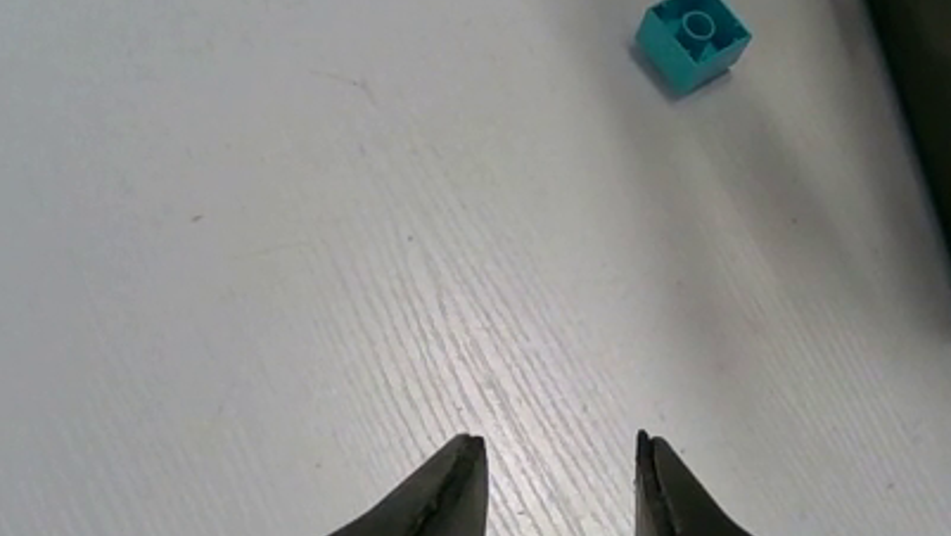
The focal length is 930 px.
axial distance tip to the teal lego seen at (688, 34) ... 0.248 metres.
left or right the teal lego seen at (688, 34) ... Right.
